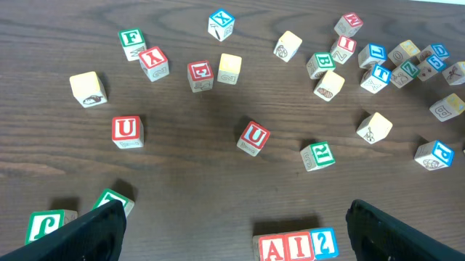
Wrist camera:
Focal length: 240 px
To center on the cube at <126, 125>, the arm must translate left.
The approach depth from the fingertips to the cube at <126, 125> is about 18 centimetres.
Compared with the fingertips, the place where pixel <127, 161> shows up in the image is higher.
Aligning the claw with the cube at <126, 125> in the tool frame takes 13 centimetres left and 4 centimetres down.
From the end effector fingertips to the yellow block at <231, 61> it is 28 centimetres.
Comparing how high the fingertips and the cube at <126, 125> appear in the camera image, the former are lower.
